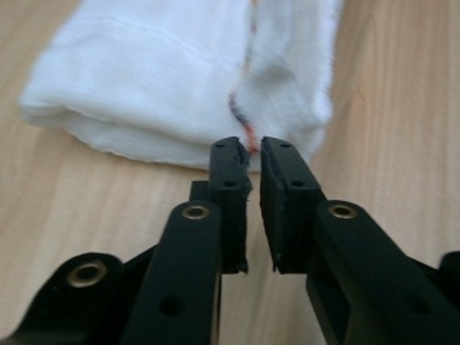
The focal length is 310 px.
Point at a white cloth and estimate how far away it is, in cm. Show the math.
Pixel: (147, 61)
Edge pixels: (28, 84), (329, 84)
Size in pixels = 329 - 28 = 301 px
Actual size ~ 12.4 cm
Distance = focal length * actual size / size in pixels = 310 * 12.4 / 301 = 12.8 cm
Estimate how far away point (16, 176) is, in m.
0.150
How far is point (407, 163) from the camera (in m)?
0.129
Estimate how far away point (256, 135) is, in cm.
11.7
